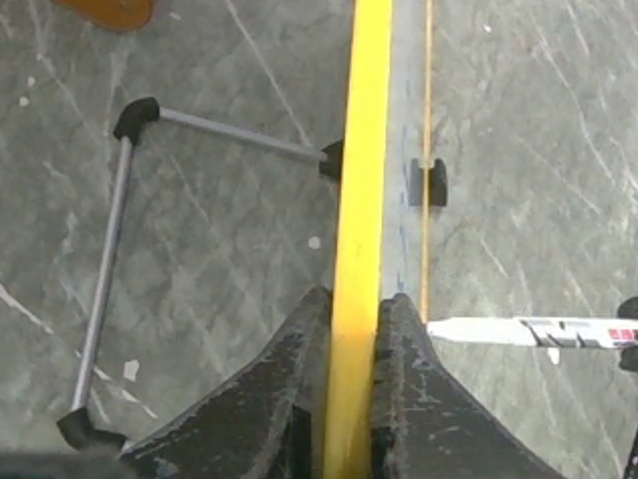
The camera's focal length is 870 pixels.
Distance of the point at [433, 146] from the lens? I need it in millimetres. Just the number. Answer: 491
What's the distance to the point at [459, 415] from the camera position? I need it in millimetres. Just the number. Answer: 90
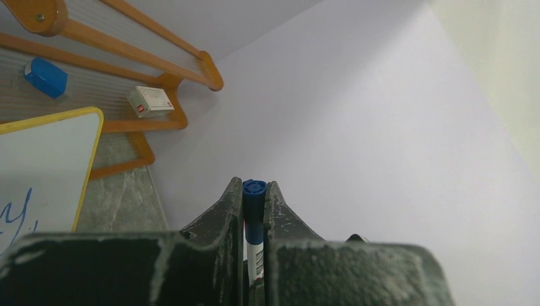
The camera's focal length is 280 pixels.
Distance of the point at [79, 183] from the lens? I need it in millimetres. Just the number. Answer: 341
What's the distance to the point at [474, 248] from the camera position? I need it in millimetres. Just the number. Answer: 610
